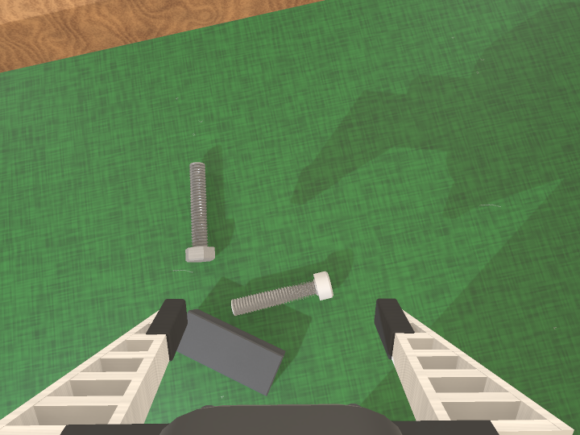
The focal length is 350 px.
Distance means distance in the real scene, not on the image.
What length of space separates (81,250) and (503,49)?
1.008ft

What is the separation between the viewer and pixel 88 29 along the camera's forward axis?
1.887ft

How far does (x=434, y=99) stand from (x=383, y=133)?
0.137 feet

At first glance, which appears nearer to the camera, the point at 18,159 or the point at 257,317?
the point at 257,317

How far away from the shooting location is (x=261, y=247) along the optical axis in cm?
21.5

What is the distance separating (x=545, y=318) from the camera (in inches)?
7.78

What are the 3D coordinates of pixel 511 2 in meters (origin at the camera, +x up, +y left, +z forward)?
(0.149, -0.153, 0.239)

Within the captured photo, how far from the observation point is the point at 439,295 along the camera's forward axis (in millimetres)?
203

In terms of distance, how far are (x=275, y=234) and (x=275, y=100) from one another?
92 mm

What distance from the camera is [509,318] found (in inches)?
7.82

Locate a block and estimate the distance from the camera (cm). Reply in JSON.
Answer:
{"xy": [230, 351], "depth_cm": 18.8}

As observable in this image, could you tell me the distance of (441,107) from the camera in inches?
8.92

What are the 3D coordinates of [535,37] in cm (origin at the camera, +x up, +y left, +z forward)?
(12.1, -16.5, 23.3)

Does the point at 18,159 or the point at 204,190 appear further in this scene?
the point at 18,159

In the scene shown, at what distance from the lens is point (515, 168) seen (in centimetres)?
21.6

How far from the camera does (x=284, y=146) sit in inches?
8.96

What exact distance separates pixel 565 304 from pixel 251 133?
21.4 centimetres

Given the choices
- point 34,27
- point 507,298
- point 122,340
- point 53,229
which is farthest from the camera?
point 34,27

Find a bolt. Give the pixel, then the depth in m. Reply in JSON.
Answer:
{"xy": [284, 295], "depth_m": 0.198}
